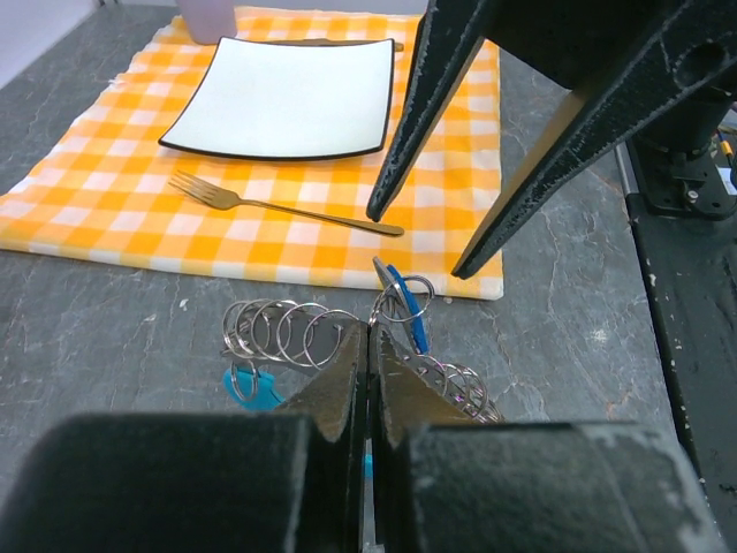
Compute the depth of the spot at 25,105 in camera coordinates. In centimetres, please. 51.1 centimetres
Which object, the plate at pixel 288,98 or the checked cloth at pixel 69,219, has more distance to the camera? The plate
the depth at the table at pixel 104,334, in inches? 13.0 inches
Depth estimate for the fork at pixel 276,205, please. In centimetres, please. 39.8 centimetres
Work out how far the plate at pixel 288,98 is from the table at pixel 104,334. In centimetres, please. 29.8 centimetres
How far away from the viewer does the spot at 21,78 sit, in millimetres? 546 millimetres
